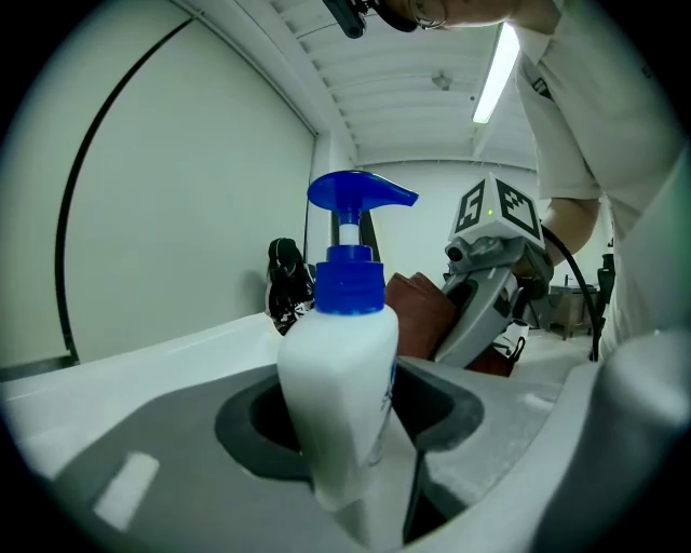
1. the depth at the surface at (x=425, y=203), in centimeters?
Somewhere near 225 cm.
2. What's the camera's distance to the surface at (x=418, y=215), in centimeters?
That's 230 cm.
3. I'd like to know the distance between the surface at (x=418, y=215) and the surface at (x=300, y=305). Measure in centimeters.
I'd say 218 cm.
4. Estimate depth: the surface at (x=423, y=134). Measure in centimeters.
It's 181 cm away.
